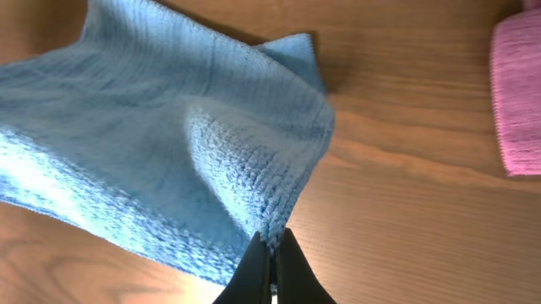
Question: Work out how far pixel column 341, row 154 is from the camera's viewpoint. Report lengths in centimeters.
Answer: Around 25.9 cm.

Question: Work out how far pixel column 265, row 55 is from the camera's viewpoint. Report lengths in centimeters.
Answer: Around 26.5 cm.

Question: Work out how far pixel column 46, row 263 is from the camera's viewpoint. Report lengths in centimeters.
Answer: Around 37.5 cm.

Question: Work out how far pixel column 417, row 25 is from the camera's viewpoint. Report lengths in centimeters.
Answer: Around 23.4 cm.

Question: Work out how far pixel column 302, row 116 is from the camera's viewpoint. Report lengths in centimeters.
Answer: Around 24.2 cm.

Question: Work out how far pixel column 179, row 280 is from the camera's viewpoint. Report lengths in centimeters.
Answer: Around 31.7 cm.

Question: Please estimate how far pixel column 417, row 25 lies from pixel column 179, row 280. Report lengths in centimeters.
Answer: Around 35.7 cm.

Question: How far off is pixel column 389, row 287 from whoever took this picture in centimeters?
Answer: Around 25.6 cm.

